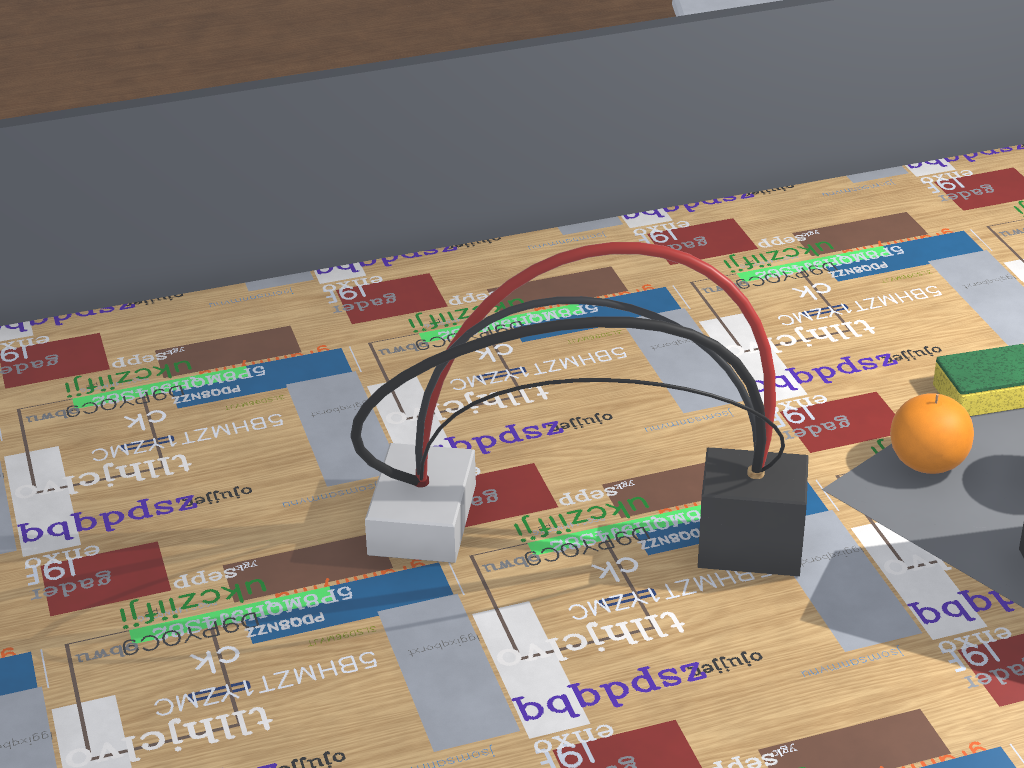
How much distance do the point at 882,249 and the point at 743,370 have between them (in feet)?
2.114

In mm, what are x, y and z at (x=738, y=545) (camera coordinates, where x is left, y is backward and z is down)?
(-210, -1824, 150)

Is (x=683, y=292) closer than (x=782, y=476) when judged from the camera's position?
No

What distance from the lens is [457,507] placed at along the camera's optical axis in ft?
6.078

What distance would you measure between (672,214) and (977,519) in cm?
64.2

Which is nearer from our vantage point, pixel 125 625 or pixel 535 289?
pixel 125 625

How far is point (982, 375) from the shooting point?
2035mm

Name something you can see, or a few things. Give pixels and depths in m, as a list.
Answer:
- sponge [983,379]: 2.030 m

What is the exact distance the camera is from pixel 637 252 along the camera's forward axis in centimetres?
173.8

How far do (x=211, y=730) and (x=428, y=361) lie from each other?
367 millimetres

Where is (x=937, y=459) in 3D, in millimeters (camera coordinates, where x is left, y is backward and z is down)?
(-416, -1921, 74)

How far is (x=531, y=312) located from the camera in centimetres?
221.1

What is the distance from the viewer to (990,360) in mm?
2057

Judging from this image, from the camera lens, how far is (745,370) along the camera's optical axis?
5.679 feet

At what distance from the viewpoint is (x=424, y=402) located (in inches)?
71.06

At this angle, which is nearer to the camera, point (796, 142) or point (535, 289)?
point (535, 289)

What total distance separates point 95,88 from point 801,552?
8.563 feet

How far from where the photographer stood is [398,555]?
1861mm
